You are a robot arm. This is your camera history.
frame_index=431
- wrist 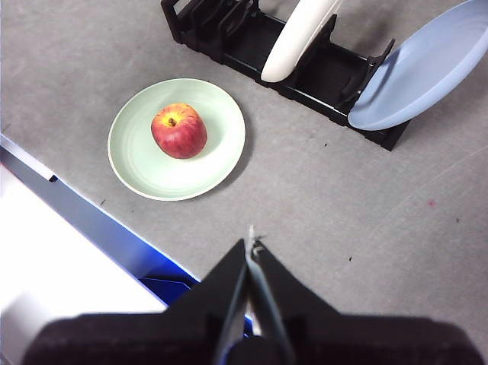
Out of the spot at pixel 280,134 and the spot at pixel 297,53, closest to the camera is the spot at pixel 297,53.
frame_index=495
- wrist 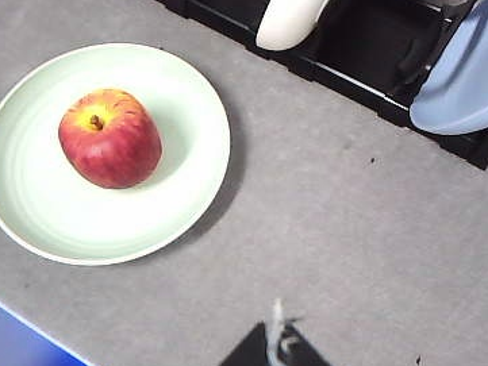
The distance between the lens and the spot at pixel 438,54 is 48.4 centimeters.
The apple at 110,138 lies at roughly 44.8 centimeters from the camera.
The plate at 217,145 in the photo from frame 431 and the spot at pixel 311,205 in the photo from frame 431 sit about 16.3 centimeters from each other.
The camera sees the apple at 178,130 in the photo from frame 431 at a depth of 44.7 centimeters.
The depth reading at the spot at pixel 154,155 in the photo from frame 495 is 48.1 centimeters.
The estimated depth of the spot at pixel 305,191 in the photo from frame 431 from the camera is 47.6 centimeters.
